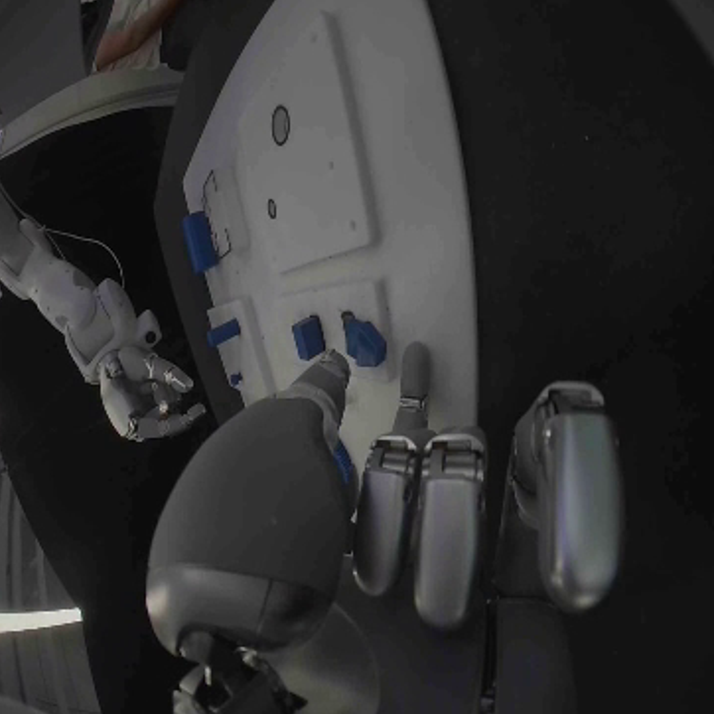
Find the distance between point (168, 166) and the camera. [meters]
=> 0.371 m
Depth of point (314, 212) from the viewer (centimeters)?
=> 15.9 cm
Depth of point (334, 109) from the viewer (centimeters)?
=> 12.4 cm
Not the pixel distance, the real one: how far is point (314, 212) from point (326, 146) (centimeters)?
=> 3.4 cm
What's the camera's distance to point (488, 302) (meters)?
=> 0.121 m
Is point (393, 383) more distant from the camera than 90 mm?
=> yes
